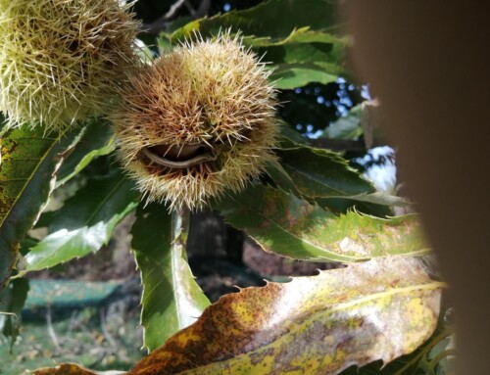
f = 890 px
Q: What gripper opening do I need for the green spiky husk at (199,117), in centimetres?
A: A gripper closing on the green spiky husk at (199,117) needs an opening of about 7.2 cm.
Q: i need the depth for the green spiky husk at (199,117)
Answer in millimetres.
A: The green spiky husk at (199,117) is at a depth of 355 mm.
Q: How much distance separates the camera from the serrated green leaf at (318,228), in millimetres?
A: From the lens, the serrated green leaf at (318,228) is about 376 mm away.
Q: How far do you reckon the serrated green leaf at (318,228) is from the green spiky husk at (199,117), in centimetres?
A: Measured point to point, the serrated green leaf at (318,228) and the green spiky husk at (199,117) are 7.1 cm apart.
